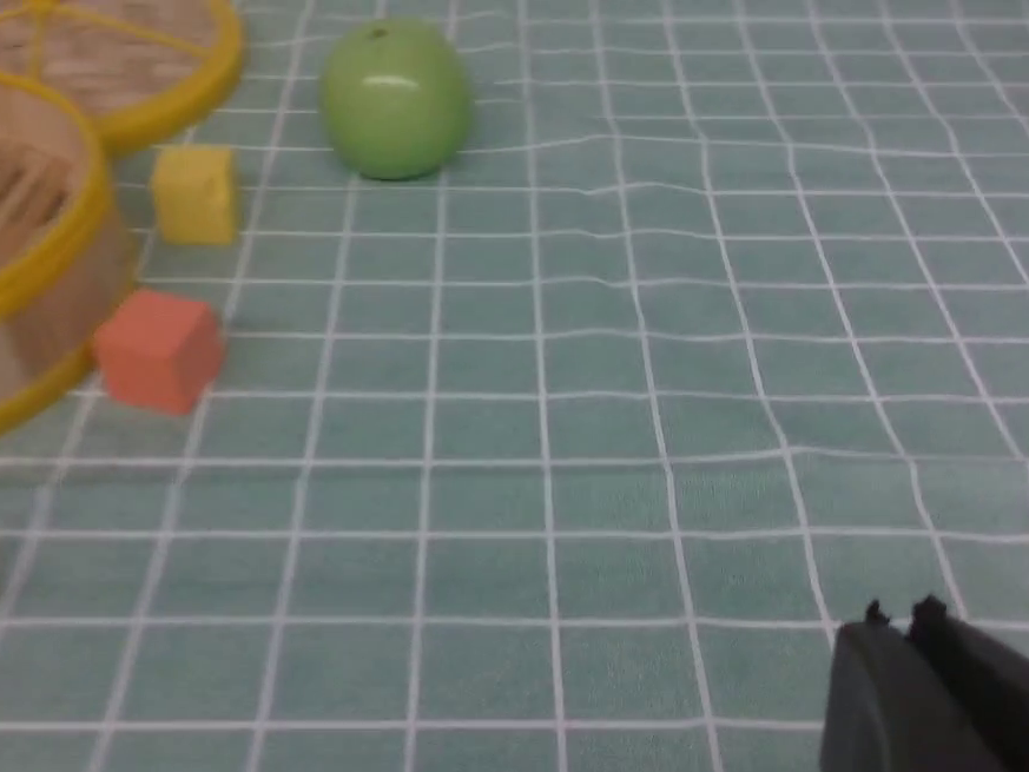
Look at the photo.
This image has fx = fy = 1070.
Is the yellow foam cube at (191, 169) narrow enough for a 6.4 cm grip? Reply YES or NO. YES
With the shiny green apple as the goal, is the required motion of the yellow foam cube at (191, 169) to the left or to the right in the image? right
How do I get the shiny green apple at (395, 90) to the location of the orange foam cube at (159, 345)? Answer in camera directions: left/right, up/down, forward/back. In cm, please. left by 8.8 cm, down by 13.9 cm, back by 10.5 cm
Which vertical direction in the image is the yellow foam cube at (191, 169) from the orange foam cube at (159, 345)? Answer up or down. up
